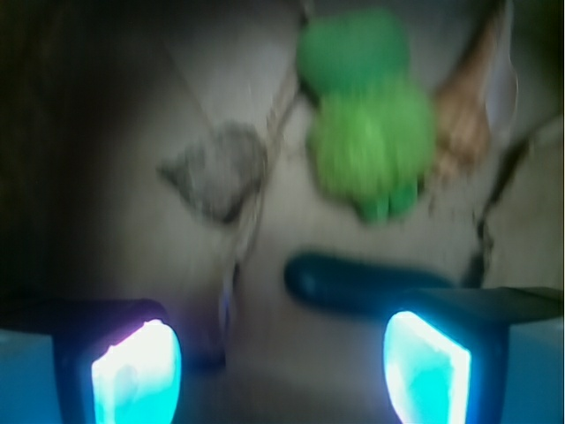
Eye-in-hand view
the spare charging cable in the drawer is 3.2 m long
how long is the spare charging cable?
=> 3.2 m
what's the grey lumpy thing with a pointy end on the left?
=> it looks like a rough grey rock or shell, though the photo is too blurry to be sure.
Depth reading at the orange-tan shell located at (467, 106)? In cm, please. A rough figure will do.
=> 9 cm
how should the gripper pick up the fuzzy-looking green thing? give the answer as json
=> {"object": "fuzzy-looking green thing", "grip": "close slowly around the middle", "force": "gentle"}
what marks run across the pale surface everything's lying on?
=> dark, jagged crack-like lines
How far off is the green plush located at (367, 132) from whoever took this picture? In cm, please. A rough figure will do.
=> 9 cm
